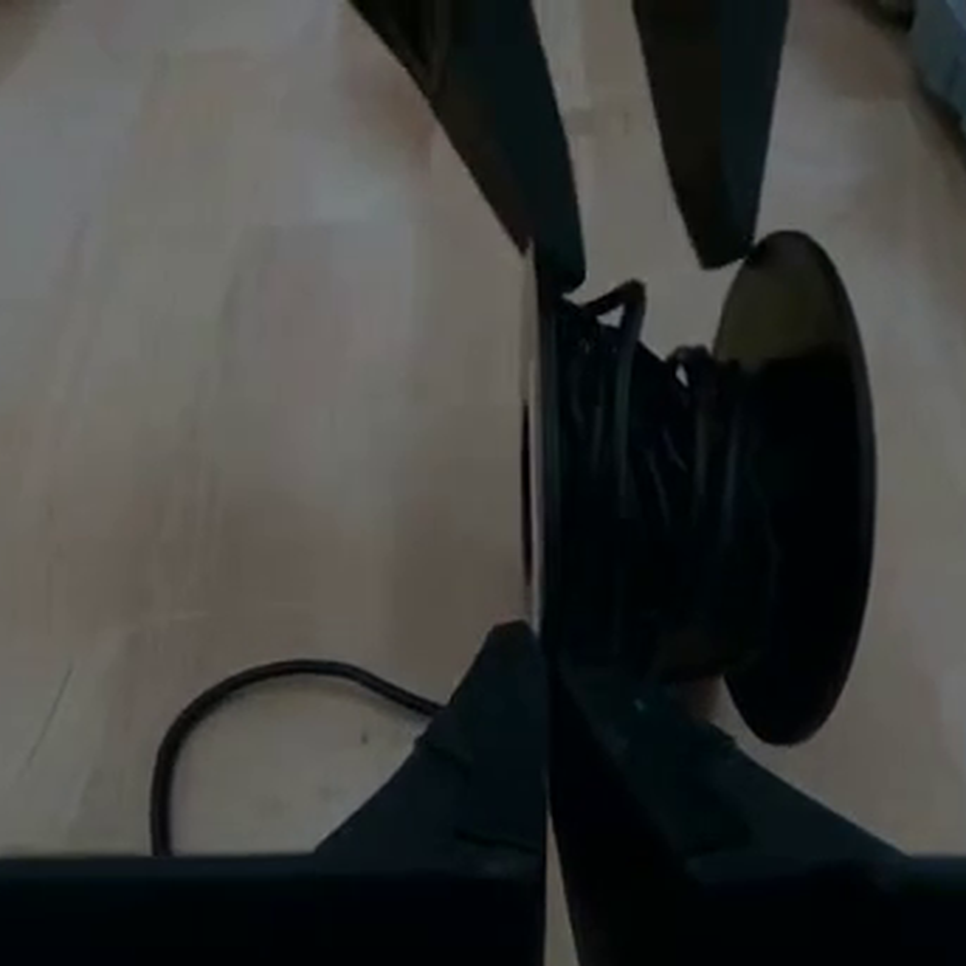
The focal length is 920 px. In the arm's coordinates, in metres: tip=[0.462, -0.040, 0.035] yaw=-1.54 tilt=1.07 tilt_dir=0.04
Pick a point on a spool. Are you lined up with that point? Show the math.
Spool: pixel (705, 480)
Where the gripper would land if lowered straight down: (530, 789)
Offset right in the image ~ 0.020 m
Offset up in the image ~ 0.019 m
Image right, in the arm's axes = (cos(yaw), sin(yaw)) = (cos(-1.54), sin(-1.54)) = (0.031, -1.000)
Image up, in the arm's axes = (-sin(yaw), cos(yaw)) = (1.000, 0.031)
Move = offset right * image right + offset up * image up = 0.020 * (0.031, -1.000) + 0.019 * (1.000, 0.031) = (0.020, -0.019) m
Goal = tip + move = (0.462, -0.040) + (0.020, -0.019) = (0.482, -0.059) m
Distance to move = sqrt(0.020**2 + (-0.019)**2) = 0.028 m
Lined up (within 0.02 m)? 0.028 >= 0.02, so no
